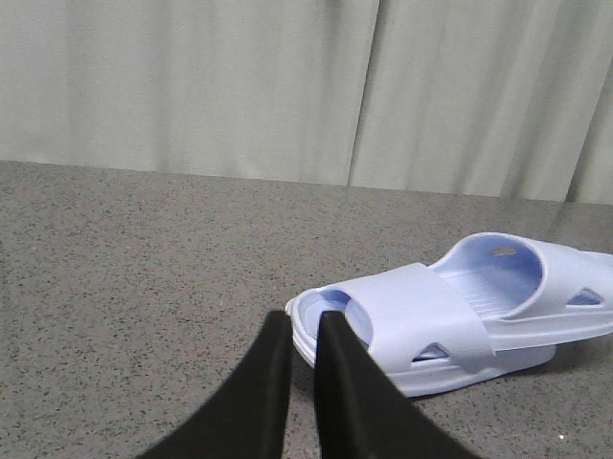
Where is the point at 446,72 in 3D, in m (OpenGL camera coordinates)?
(0.191, 0.189, -0.648)

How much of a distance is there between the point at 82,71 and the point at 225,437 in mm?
551

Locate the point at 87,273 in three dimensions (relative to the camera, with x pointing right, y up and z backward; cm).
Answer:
(-17.6, -5.1, -38.2)

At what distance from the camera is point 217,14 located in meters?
0.549

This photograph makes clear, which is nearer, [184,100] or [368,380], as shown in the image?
[368,380]

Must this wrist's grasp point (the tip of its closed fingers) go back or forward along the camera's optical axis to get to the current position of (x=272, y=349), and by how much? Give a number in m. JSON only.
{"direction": "back", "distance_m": 0.025}

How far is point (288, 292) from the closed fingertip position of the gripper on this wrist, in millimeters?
295

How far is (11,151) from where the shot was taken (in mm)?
548

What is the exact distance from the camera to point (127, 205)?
0.503 meters

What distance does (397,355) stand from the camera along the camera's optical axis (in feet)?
0.988

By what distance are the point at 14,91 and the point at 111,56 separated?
0.357 feet

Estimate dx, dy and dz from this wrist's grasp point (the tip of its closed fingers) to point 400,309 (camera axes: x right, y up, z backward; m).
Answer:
(0.063, -0.034, -0.202)

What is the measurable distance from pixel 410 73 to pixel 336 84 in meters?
0.101

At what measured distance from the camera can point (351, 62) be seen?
598 millimetres

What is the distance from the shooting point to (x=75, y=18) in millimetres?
500

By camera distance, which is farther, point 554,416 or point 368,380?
point 554,416

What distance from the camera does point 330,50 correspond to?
59.0 cm

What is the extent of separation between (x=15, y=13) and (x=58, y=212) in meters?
0.212

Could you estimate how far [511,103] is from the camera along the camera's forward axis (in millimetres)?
682

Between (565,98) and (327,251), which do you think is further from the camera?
(565,98)

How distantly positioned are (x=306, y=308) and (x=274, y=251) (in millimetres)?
126

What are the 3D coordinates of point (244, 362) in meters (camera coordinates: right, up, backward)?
(-0.011, -0.028, -0.086)

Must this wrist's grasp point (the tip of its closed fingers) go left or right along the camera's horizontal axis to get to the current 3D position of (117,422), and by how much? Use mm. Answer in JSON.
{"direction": "left", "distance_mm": 105}

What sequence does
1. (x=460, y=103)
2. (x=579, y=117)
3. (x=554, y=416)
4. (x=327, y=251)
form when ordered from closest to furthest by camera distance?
(x=554, y=416)
(x=327, y=251)
(x=460, y=103)
(x=579, y=117)

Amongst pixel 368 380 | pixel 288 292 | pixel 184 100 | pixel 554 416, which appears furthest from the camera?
pixel 184 100

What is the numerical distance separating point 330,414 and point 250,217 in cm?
44.6

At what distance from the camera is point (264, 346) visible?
0.303ft
